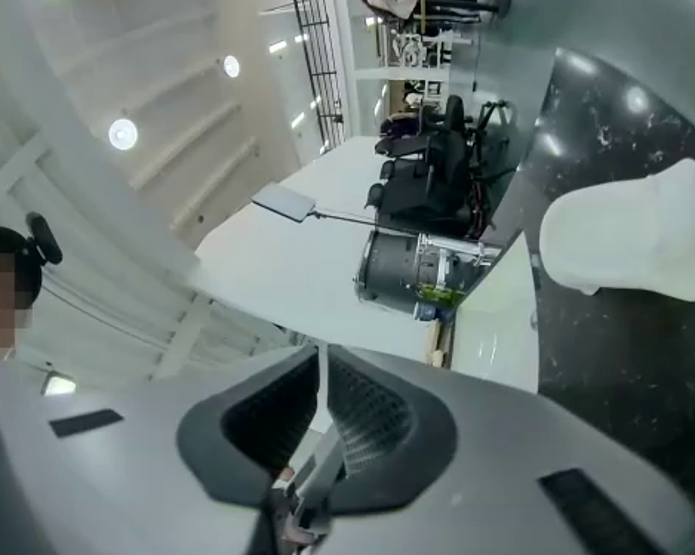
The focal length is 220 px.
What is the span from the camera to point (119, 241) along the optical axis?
1.189 metres

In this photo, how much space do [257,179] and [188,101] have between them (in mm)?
3396

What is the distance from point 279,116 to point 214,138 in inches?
81.15

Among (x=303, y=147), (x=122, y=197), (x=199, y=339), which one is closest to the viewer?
(x=122, y=197)

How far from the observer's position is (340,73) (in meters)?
4.221

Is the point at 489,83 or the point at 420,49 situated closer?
the point at 489,83

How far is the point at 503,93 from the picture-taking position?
1.422m

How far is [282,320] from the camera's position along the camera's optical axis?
1583 mm

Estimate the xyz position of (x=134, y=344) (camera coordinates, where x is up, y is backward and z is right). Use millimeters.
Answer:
(-694, -1514, -1882)

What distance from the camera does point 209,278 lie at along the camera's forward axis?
1.720 m

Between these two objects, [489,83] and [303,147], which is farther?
[303,147]

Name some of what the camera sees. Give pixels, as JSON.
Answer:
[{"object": "dish", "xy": [626, 234]}]

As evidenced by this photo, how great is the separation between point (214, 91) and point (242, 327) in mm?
6134

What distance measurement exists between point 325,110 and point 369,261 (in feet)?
20.257

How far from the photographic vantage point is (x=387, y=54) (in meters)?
4.032

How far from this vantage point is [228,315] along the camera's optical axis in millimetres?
2760

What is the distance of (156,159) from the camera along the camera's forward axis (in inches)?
142.41

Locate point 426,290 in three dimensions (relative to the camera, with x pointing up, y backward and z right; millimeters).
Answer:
(-54, -838, 294)
